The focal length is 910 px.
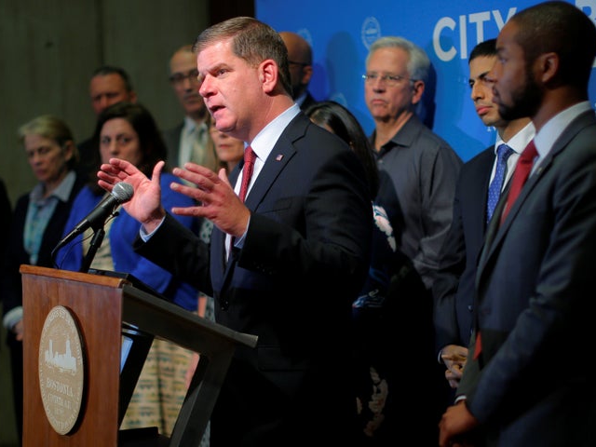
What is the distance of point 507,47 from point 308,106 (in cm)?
207

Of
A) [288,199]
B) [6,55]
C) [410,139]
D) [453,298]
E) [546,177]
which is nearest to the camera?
[546,177]

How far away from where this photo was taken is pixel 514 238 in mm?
2013

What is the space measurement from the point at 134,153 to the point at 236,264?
6.26ft

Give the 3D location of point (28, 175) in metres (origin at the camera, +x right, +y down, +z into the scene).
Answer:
(-1.85, -0.33, 6.25)

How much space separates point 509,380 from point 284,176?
894 mm

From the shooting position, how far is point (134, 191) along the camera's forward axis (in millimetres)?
2610

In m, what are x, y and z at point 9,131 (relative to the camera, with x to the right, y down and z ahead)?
(-1.95, -0.62, 6.15)

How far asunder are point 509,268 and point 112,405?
942 mm

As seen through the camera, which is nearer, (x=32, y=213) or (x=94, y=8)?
(x=32, y=213)

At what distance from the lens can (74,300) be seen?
2.19 m

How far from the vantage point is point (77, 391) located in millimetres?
2151

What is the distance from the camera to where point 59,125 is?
16.8 ft

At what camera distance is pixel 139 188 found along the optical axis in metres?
2.60

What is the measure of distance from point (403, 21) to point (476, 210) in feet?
4.43

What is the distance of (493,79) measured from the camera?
2.19m

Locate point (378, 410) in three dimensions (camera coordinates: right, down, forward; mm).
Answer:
(311, 720, 3517)

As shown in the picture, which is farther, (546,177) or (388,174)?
(388,174)

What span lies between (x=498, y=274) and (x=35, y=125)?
3681 millimetres

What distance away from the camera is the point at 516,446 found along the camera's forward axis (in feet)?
6.49

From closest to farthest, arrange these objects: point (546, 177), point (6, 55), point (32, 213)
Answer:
1. point (546, 177)
2. point (32, 213)
3. point (6, 55)

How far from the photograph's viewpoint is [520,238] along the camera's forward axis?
2000mm
